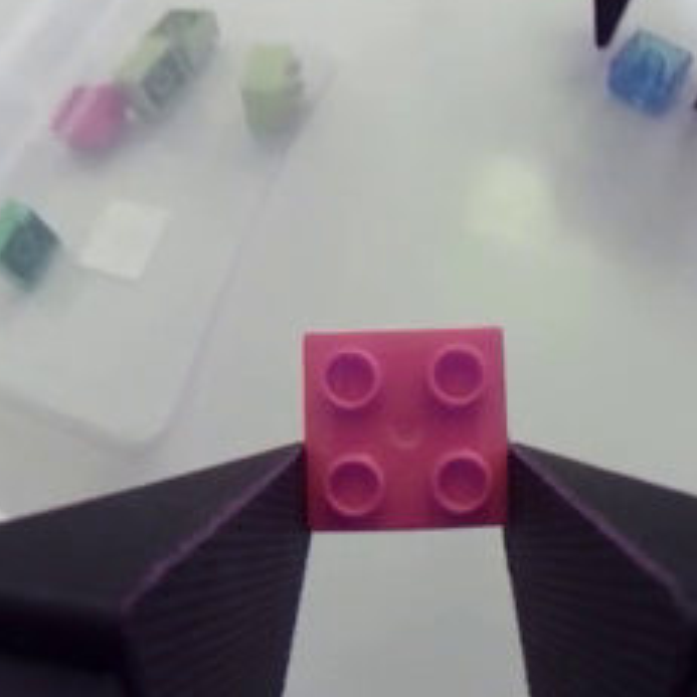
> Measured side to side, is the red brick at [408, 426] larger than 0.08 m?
no
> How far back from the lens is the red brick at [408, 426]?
Roughly 0.11 m.
